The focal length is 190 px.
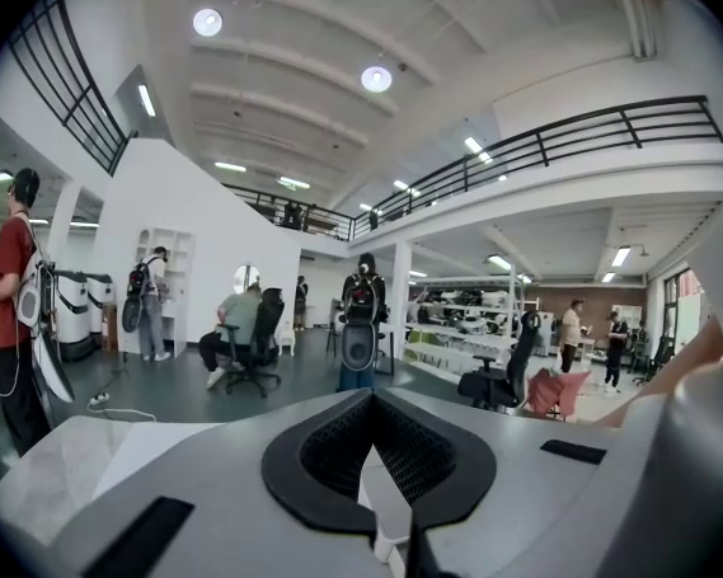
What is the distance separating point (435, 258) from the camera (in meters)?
4.519

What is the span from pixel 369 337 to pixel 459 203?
2250 mm

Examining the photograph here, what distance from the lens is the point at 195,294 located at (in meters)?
2.497

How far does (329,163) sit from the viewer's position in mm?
5625

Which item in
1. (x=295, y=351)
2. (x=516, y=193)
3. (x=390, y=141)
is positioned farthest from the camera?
(x=390, y=141)

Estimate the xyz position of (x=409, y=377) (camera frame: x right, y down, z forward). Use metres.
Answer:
(0.717, 1.326, 2.649)

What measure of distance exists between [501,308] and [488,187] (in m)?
1.595

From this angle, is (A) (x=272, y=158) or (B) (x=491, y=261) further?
(A) (x=272, y=158)

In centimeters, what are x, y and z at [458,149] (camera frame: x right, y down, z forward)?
(267.4, -395.1, 437.7)

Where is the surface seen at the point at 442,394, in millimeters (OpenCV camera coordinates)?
(1034, 1345, 2143)

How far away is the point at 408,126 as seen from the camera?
12.220 feet

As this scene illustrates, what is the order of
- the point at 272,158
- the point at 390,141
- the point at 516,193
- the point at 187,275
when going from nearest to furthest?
1. the point at 516,193
2. the point at 187,275
3. the point at 390,141
4. the point at 272,158

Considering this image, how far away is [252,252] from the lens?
3.032 meters

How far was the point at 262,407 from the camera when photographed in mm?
1573

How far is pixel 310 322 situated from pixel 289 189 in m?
5.145

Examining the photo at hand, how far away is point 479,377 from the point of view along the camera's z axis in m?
1.320

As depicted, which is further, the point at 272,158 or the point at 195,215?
the point at 272,158

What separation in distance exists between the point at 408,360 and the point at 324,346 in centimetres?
172.5

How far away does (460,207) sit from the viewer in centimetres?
250.5

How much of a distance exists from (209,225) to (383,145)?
4513 millimetres

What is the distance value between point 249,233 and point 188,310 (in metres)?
1.614

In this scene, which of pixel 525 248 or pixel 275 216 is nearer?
pixel 525 248

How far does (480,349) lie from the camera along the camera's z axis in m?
2.973
